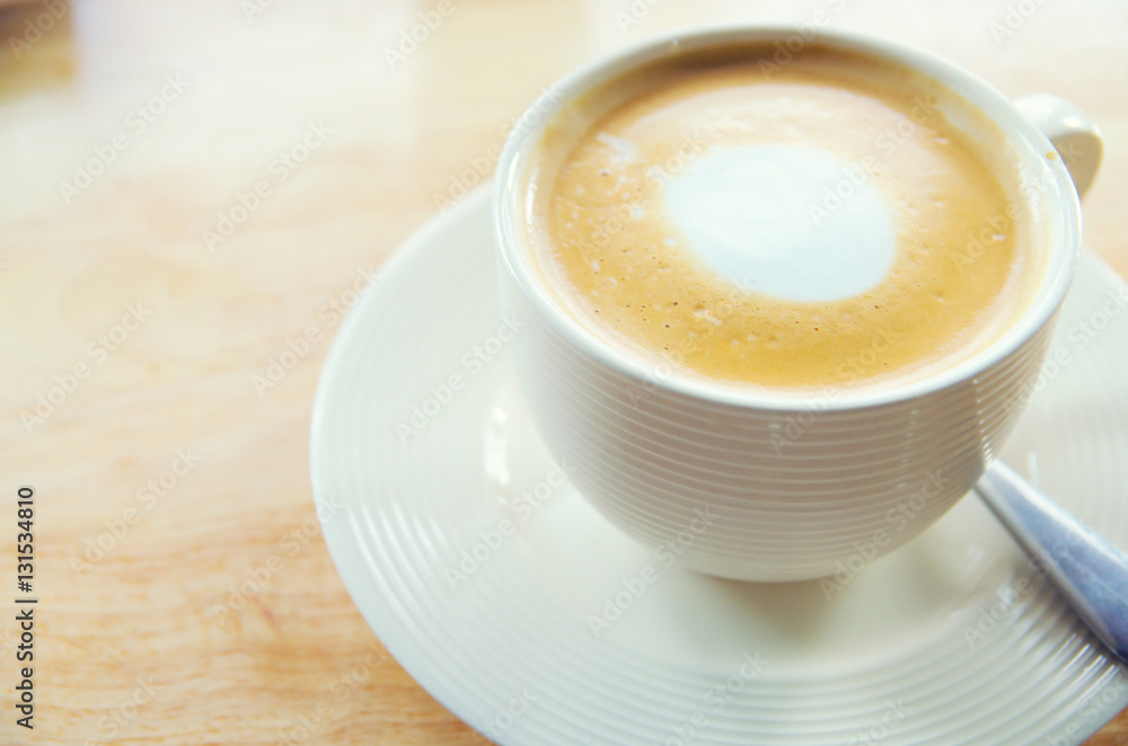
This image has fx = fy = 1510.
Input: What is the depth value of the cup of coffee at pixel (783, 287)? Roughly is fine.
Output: 24cm.
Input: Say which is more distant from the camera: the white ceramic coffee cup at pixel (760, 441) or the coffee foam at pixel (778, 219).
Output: The coffee foam.
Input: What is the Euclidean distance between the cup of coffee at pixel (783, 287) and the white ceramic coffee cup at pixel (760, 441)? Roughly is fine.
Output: 3cm.
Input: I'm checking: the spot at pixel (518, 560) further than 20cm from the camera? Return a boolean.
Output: True
